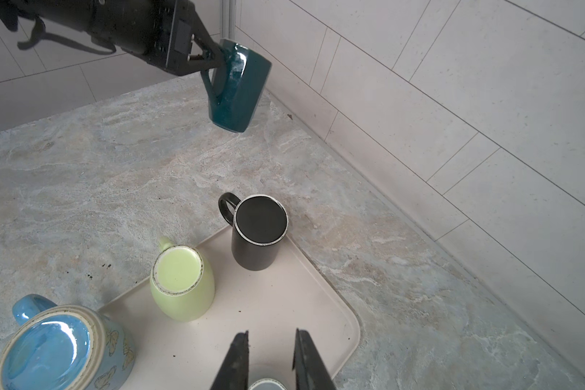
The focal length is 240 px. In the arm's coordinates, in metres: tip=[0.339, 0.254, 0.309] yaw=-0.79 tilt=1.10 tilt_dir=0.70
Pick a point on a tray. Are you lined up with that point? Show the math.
Tray: at (267, 302)
Where the gripper would land if it went straight down: (231, 383)
Gap right in the image: about 0.048 m
Gap up in the image: about 0.099 m
Image right, in the arm's axes = (cos(yaw), sin(yaw)) = (cos(-0.79), sin(-0.79)) = (0.704, -0.710)
Image up, in the arm's axes = (-sin(yaw), cos(yaw)) = (0.710, 0.704)
Move = gap right * image right + gap up * image up = 0.048 * (0.704, -0.710) + 0.099 * (0.710, 0.704) = (0.104, 0.036) m
Target = tip + move = (0.339, 0.254) + (0.104, 0.036) = (0.443, 0.290) m
Distance to move = sqrt(0.104^2 + 0.036^2) = 0.110 m
Lined up (within 0.02 m)? 0.110 >= 0.02, so no
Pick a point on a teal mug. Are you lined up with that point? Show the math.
Teal mug: at (236, 85)
Where the gripper would land if it went straight down: (231, 383)
Gap right in the image: about -0.033 m (as if seen from straight overhead; perspective puts the point's pixel right of the landing spot)
Gap up in the image: about 0.327 m
Image right, in the arm's axes = (cos(yaw), sin(yaw)) = (cos(-0.79), sin(-0.79)) = (0.704, -0.710)
Image up, in the arm's axes = (-sin(yaw), cos(yaw)) = (0.710, 0.704)
Move = gap right * image right + gap up * image up = -0.033 * (0.704, -0.710) + 0.327 * (0.710, 0.704) = (0.209, 0.254) m
Target = tip + move = (0.339, 0.254) + (0.209, 0.254) = (0.548, 0.508) m
Distance to move = sqrt(0.209^2 + 0.254^2) = 0.329 m
Lined up (within 0.02 m)? 0.329 >= 0.02, so no
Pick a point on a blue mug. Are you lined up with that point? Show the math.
Blue mug: at (65, 363)
Where the gripper would land if it went straight down: (231, 383)
Gap right in the image: about -0.156 m
Gap up in the image: about 0.009 m
Image right, in the arm's axes = (cos(yaw), sin(yaw)) = (cos(-0.79), sin(-0.79)) = (0.704, -0.710)
Image up, in the arm's axes = (-sin(yaw), cos(yaw)) = (0.710, 0.704)
Move = gap right * image right + gap up * image up = -0.156 * (0.704, -0.710) + 0.009 * (0.710, 0.704) = (-0.103, 0.117) m
Target = tip + move = (0.339, 0.254) + (-0.103, 0.117) = (0.236, 0.371) m
Distance to move = sqrt((-0.103)^2 + 0.117^2) = 0.156 m
Lined up (within 0.02 m)? 0.156 >= 0.02, so no
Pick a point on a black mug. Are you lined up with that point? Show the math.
Black mug: at (258, 218)
Where the gripper would land if it went straight down: (231, 383)
Gap right in the image: about 0.017 m
Gap up in the image: about 0.179 m
Image right, in the arm's axes = (cos(yaw), sin(yaw)) = (cos(-0.79), sin(-0.79)) = (0.704, -0.710)
Image up, in the arm's axes = (-sin(yaw), cos(yaw)) = (0.710, 0.704)
Move = gap right * image right + gap up * image up = 0.017 * (0.704, -0.710) + 0.179 * (0.710, 0.704) = (0.139, 0.114) m
Target = tip + move = (0.339, 0.254) + (0.139, 0.114) = (0.478, 0.368) m
Distance to move = sqrt(0.139^2 + 0.114^2) = 0.180 m
Lined up (within 0.02 m)? 0.180 >= 0.02, so no
